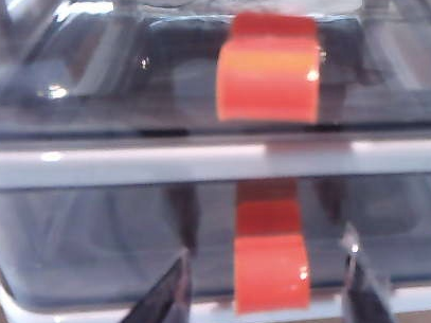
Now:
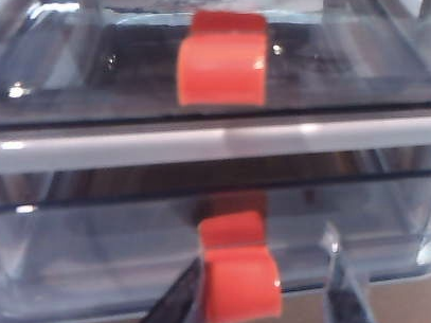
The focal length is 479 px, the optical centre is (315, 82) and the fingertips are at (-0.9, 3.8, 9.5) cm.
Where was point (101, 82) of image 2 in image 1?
[132, 88]
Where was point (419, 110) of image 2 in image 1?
out of view
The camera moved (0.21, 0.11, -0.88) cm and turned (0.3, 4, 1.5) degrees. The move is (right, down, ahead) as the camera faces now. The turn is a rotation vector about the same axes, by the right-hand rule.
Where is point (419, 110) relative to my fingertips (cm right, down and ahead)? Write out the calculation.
Same point in image 1: out of view, so can't triangulate
Estimated depth ≈ 12.1 cm
Right of the camera = (x - centre x) * depth / focal length = (419 - 315) * 12.1 / 479 = 2.6 cm
Down from the camera = (y - centre y) * depth / focal length = (110 - 82) * 12.1 / 479 = 0.7 cm
Offset = (right, down, depth) - fingertips = (2.6, 0.7, 12.1) - (-0.9, 3.8, 9.5) = (3.5, -3.1, 2.6) cm
Between the fingers? no
